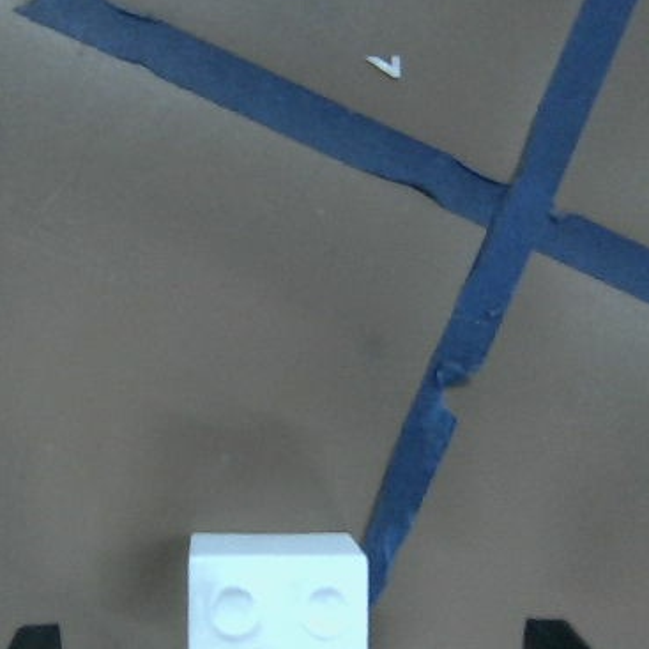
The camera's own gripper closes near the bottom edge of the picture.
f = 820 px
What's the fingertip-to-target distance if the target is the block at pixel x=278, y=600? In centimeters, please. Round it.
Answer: 2
